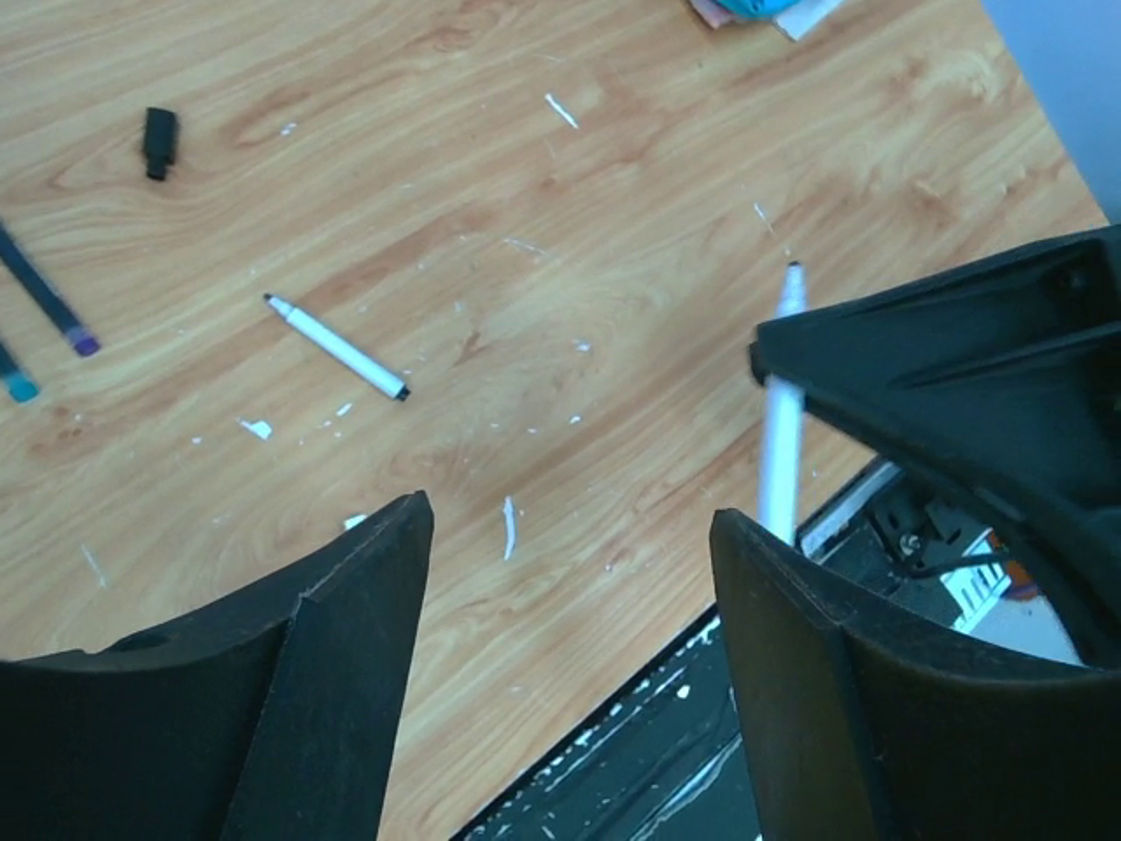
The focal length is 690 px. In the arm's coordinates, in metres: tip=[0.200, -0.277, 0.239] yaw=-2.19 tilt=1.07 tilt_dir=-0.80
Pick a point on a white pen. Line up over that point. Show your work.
White pen: at (302, 323)
Where the gripper would land: (439, 527)
Offset right in the picture ≈ -0.076 m
Offset up in the picture ≈ 0.099 m
Picture right, in the arm's axes = (cos(yaw), sin(yaw)) = (cos(-2.19), sin(-2.19)) = (-0.580, -0.814)
Picture up, in the arm's axes = (-sin(yaw), cos(yaw)) = (0.814, -0.580)
Move = offset right × picture right + offset up × picture up = -0.076 × (-0.580, -0.814) + 0.099 × (0.814, -0.580) = (0.125, 0.004) m
Target = tip + move = (0.200, -0.277) + (0.125, 0.004) = (0.325, -0.273) m
Distance to move = √(0.125² + 0.004²) = 0.125 m
Lined up to begin with (within 0.02 m)? 0.125 ≥ 0.02, so no
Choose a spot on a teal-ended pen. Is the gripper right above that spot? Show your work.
Teal-ended pen: at (21, 389)
Where the gripper would land: (439, 527)
Offset right in the picture ≈ -0.192 m
Offset up in the picture ≈ 0.056 m
Picture right, in the arm's axes = (cos(yaw), sin(yaw)) = (cos(-2.19), sin(-2.19)) = (-0.580, -0.814)
Picture up, in the arm's axes = (-sin(yaw), cos(yaw)) = (0.814, -0.580)
Move = offset right × picture right + offset up × picture up = -0.192 × (-0.580, -0.814) + 0.056 × (0.814, -0.580) = (0.157, 0.124) m
Target = tip + move = (0.200, -0.277) + (0.157, 0.124) = (0.357, -0.153) m
Distance to move = √(0.157² + 0.124²) = 0.200 m
Lined up (within 0.02 m)? 0.200 ≥ 0.02, so no
